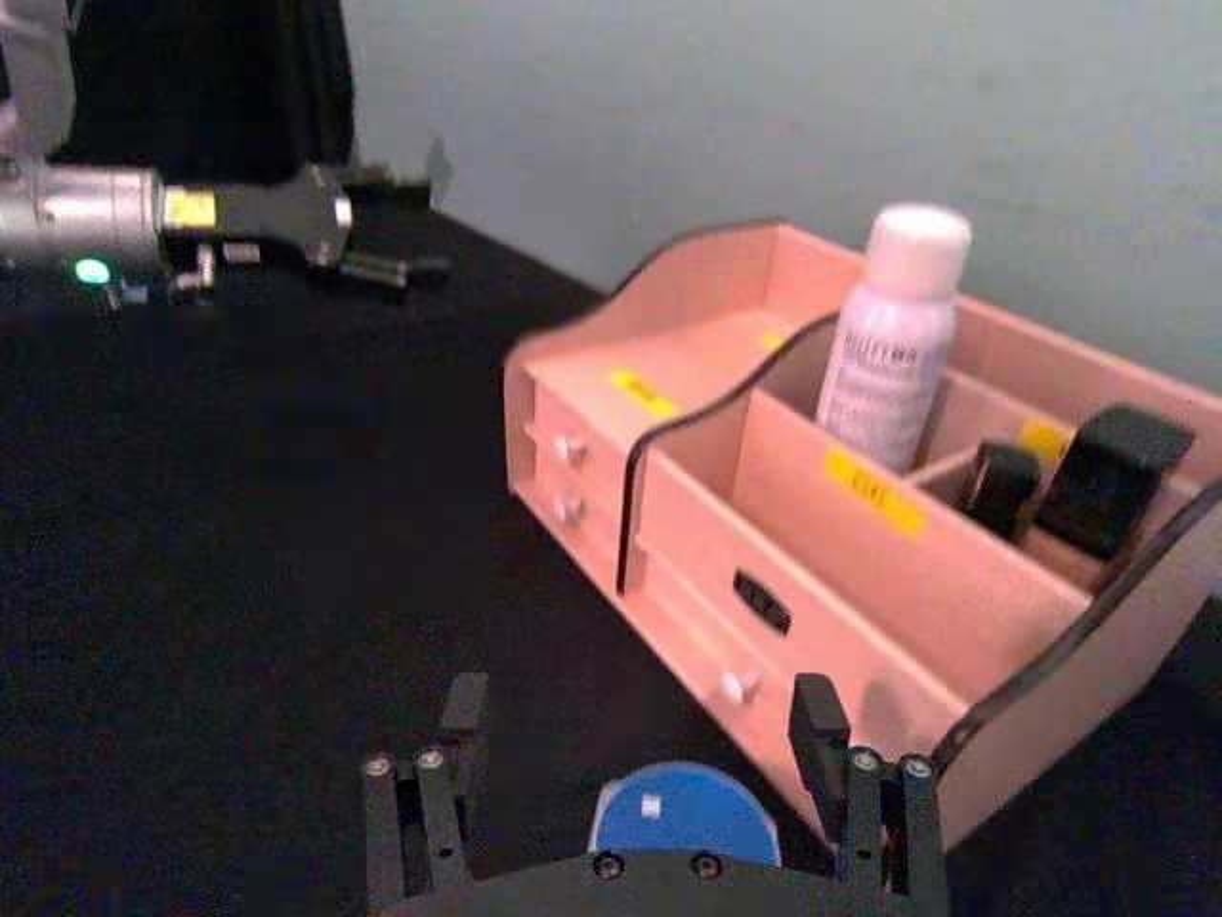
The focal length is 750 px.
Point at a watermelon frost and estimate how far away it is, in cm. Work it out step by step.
Pixel: (682, 818)
Endpoints: (595, 804), (770, 816)
Span in the image = sqrt((770 - 595)^2 + (816 - 804)^2) = 175 px
True span ≈ 5.3 cm
Depth = focal length * true span / span in the image = 750 * 5.3 / 175 = 22.7 cm
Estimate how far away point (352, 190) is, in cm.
45.4
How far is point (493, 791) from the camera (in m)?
0.288
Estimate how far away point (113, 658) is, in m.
0.332
